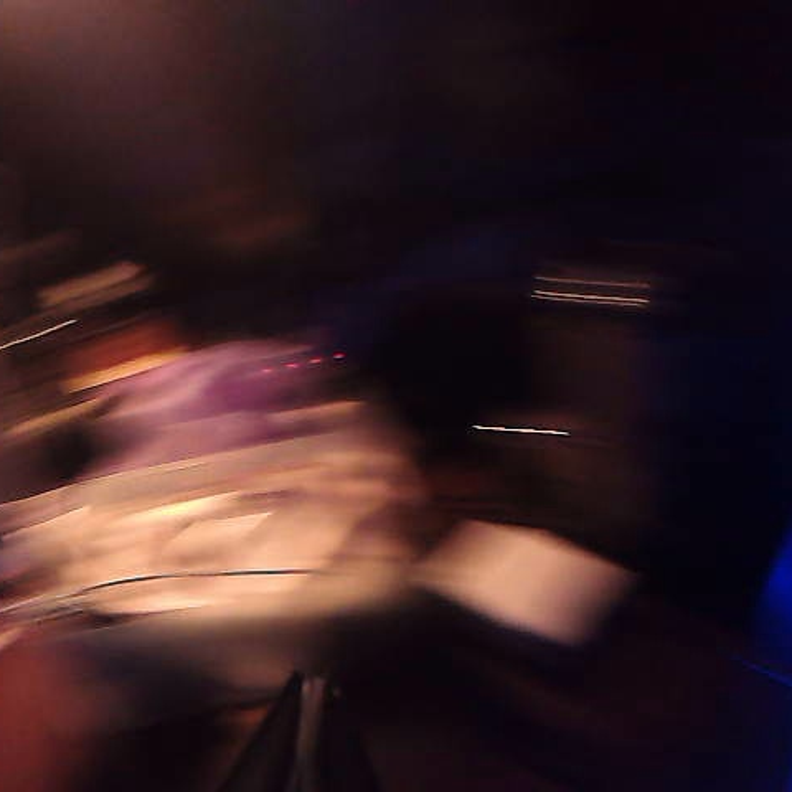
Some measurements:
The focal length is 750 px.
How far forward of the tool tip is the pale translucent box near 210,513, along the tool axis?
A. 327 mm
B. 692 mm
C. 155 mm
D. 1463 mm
A
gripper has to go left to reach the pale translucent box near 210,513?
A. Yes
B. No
A
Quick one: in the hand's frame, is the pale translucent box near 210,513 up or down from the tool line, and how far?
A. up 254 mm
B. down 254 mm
B
